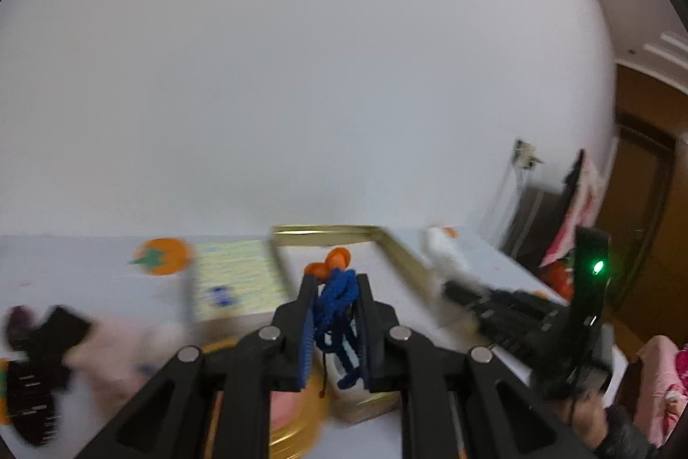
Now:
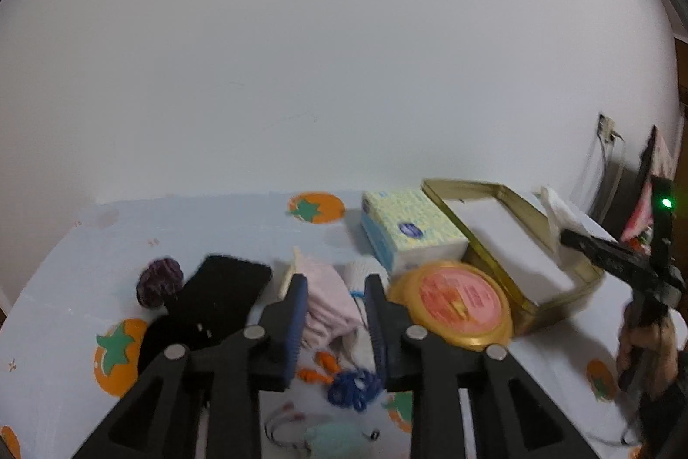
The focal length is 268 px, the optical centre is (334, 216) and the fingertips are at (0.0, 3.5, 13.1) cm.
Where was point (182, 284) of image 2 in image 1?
[30, 332]
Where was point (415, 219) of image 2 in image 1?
[234, 280]
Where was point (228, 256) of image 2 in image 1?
[63, 309]
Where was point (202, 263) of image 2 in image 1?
[52, 312]
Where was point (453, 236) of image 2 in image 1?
[274, 302]
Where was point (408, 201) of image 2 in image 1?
[238, 256]
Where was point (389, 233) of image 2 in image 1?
[193, 299]
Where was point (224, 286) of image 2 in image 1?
[48, 341]
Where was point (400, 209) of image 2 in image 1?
[220, 268]
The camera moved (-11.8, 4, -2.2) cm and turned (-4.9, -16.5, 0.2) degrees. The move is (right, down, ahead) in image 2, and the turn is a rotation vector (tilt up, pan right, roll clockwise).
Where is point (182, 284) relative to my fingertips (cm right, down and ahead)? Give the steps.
In image 1: (30, 332)
Lens distortion: too large to triangulate
Depth by eye ≈ 22.2 cm
Right of the camera ≈ -14.7 cm
Down from the camera ≈ 6.5 cm
From the fingertips = (right, down, depth) - fingertips = (-14.7, 6.5, 22.2) - (0.0, 3.5, 13.1) = (-14.7, 3.0, 9.1) cm
Between the fingers? no
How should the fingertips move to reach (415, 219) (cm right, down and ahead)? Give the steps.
In image 1: (234, 280)
Lens distortion: too large to triangulate
Depth by eye ≈ 28.9 cm
Right of the camera ≈ 9.0 cm
Down from the camera ≈ 0.3 cm
From the fingertips = (right, down, depth) - fingertips = (9.0, 0.3, 28.9) - (0.0, 3.5, 13.1) = (9.0, -3.2, 15.8) cm
Between the fingers? no
